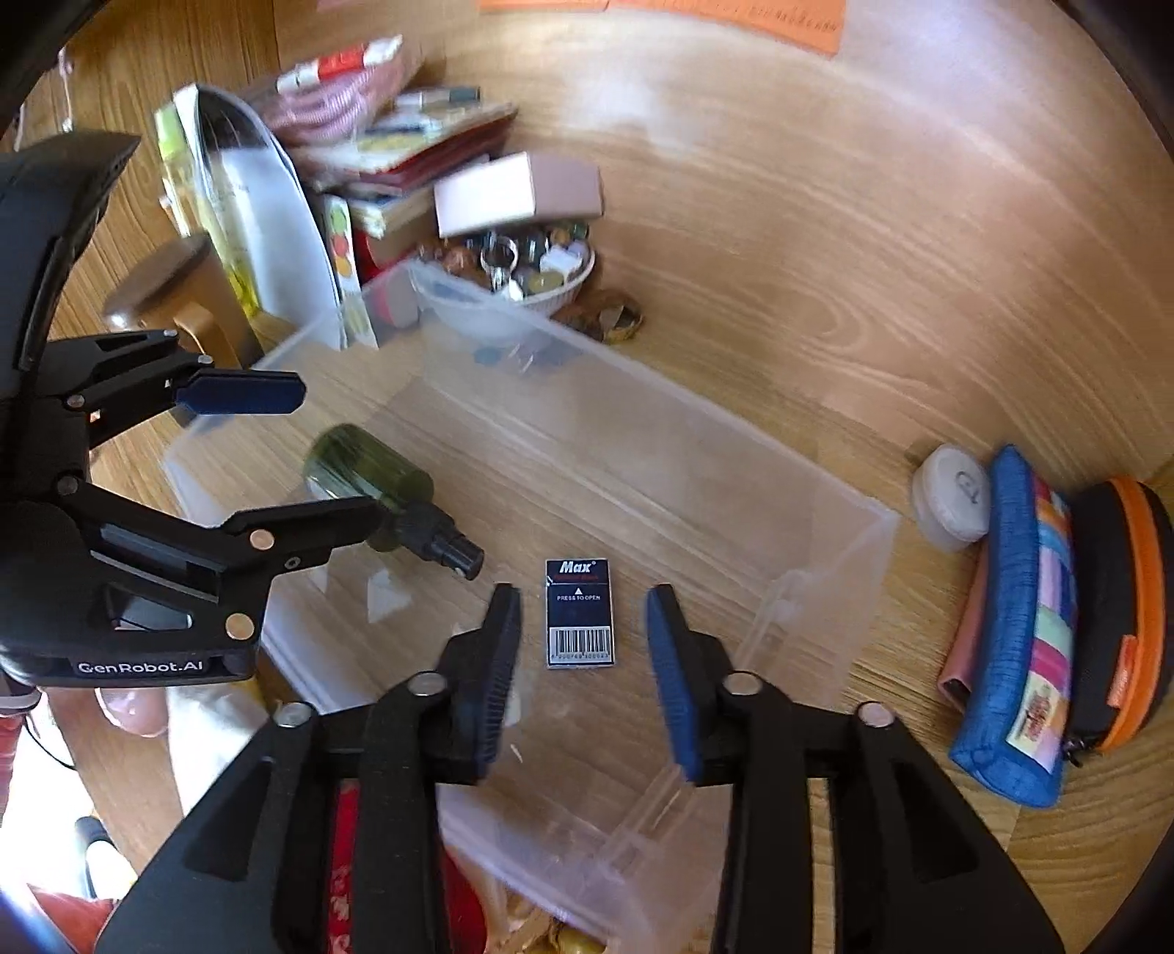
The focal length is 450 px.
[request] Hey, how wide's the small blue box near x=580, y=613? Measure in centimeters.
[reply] 2.8 centimeters
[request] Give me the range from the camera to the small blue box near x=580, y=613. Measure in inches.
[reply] 7.0 inches
